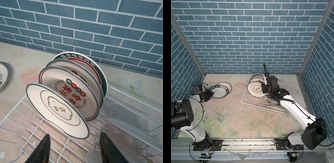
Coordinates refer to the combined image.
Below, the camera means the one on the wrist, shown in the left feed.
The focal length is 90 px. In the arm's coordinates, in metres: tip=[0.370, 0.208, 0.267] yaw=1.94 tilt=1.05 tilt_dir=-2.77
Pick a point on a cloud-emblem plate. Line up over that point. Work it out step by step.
Cloud-emblem plate: at (55, 111)
Going straight down, the gripper lands at: (72, 146)
Offset right in the image ~ -0.050 m
Offset up in the image ~ 0.079 m
Image right, in the arm's axes = (cos(yaw), sin(yaw)) = (cos(1.94), sin(1.94)) = (-0.361, 0.933)
Image up, in the arm's axes = (-sin(yaw), cos(yaw)) = (-0.933, -0.361)
Move = offset right * image right + offset up * image up = -0.050 * (-0.361, 0.933) + 0.079 * (-0.933, -0.361) = (-0.056, -0.075) m
Goal = tip + move = (0.370, 0.208) + (-0.056, -0.075) = (0.314, 0.133) m
Length of the move = sqrt((-0.056)**2 + (-0.075)**2) = 0.094 m
Lined up already (within 0.02 m)? 0.094 >= 0.02, so no
